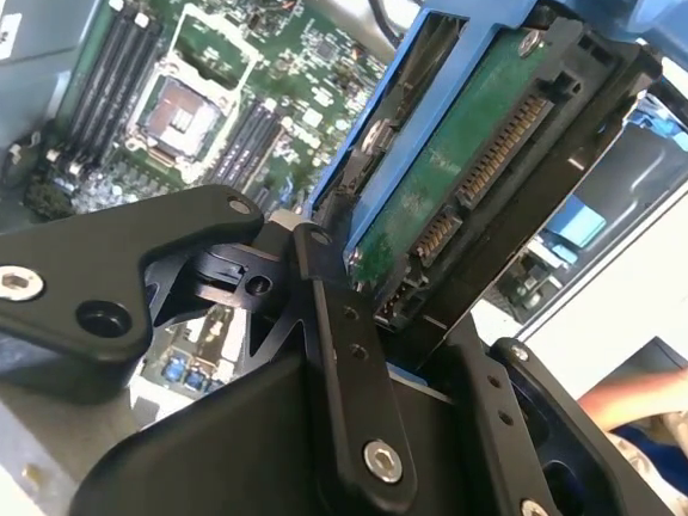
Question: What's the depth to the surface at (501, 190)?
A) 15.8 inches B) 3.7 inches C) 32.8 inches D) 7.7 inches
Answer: B

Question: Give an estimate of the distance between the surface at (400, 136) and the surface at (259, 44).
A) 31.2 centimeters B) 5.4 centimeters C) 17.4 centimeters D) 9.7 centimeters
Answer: A

